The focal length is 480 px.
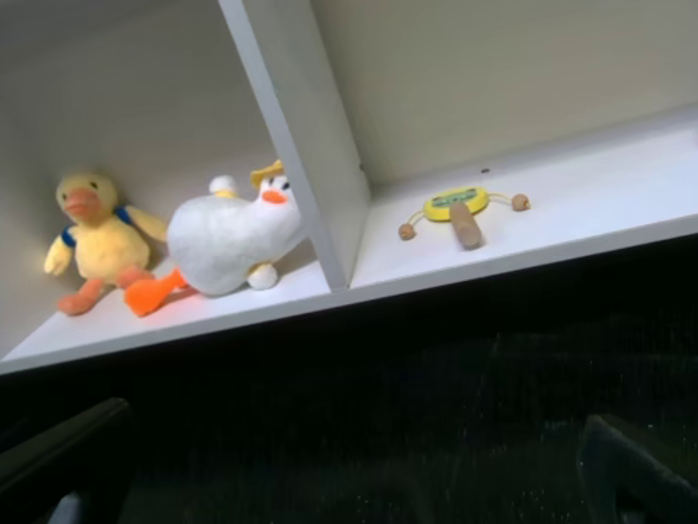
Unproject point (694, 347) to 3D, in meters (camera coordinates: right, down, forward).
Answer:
(0.221, 0.054, 0.295)

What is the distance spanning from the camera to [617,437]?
83 millimetres

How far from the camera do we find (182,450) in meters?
0.367

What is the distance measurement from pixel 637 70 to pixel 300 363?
15.66 inches

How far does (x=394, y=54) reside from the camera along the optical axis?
43.2 cm

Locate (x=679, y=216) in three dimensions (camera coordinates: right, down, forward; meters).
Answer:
(0.197, -0.027, 0.275)

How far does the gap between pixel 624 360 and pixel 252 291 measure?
0.263 m

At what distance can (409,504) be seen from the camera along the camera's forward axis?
26.4 cm

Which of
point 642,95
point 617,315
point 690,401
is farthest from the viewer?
point 642,95

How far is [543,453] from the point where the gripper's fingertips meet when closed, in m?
0.212

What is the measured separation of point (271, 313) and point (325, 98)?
178 mm

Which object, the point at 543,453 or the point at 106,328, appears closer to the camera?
the point at 543,453

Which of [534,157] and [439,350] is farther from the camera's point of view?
[534,157]

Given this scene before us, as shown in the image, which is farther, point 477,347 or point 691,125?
point 691,125

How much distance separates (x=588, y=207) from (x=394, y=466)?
21.4 centimetres

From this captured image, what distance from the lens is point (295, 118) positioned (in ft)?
0.985

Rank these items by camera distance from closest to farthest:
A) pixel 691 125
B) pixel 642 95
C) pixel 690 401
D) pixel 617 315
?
pixel 690 401 < pixel 617 315 < pixel 691 125 < pixel 642 95

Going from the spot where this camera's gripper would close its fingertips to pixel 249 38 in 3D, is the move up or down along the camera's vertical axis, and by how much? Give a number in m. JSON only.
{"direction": "up", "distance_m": 0.154}

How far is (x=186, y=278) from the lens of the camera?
371 mm

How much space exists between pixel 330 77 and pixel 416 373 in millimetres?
267

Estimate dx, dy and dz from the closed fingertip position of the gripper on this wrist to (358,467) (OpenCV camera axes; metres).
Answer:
(0.003, 0.098, 0.199)

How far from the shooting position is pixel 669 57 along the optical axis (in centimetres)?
40.9

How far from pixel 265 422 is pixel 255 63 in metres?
0.253

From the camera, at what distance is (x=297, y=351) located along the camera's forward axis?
43.5 centimetres

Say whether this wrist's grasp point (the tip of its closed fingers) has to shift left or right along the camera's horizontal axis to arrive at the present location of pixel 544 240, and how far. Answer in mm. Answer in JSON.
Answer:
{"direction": "right", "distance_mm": 122}

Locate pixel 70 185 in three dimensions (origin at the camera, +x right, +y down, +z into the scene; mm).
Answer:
(-254, -70, 441)

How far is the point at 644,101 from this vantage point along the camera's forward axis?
428mm
